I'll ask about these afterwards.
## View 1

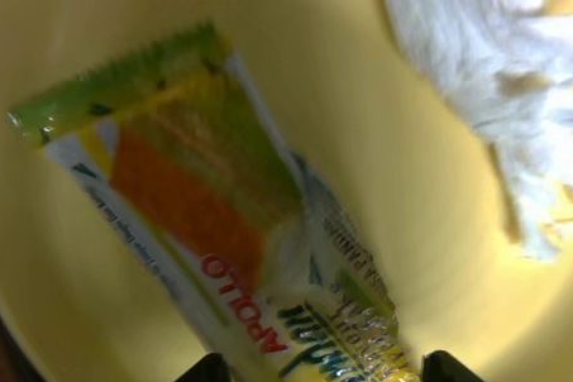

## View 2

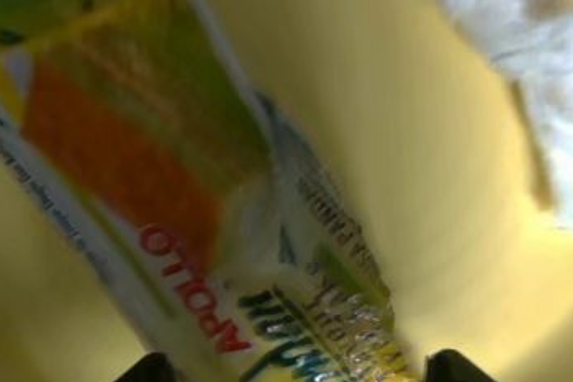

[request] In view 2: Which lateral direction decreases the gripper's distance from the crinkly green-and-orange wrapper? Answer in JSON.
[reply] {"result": "left"}
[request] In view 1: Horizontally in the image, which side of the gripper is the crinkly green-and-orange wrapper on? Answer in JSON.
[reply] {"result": "left"}
